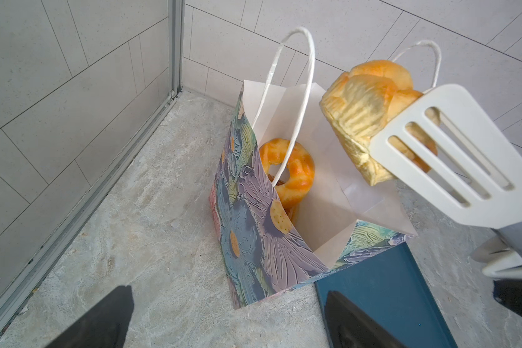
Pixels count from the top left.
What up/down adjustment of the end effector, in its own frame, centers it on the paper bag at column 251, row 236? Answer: 89 mm down
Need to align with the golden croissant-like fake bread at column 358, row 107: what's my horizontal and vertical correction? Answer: 99 mm to the right; 60 mm up
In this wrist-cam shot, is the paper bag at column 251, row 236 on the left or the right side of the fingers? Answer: right
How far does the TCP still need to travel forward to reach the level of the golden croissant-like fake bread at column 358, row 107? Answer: ~99 mm
